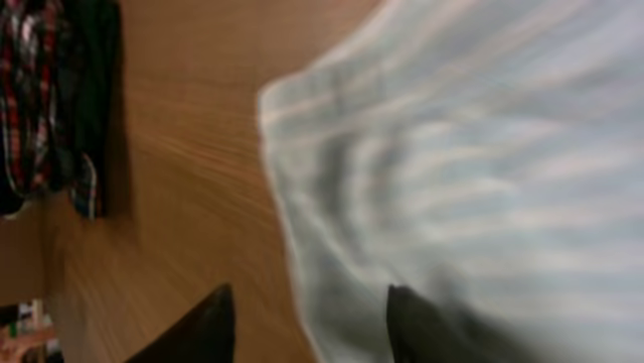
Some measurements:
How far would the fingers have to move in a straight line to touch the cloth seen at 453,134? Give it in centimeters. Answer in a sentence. The distance from the fingertips to the cloth seen at 453,134 is 6 cm.
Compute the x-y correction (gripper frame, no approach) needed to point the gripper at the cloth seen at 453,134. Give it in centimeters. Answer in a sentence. Aligning the claw with the cloth seen at 453,134 in the gripper's own frame takes 4 cm to the right and 5 cm up.
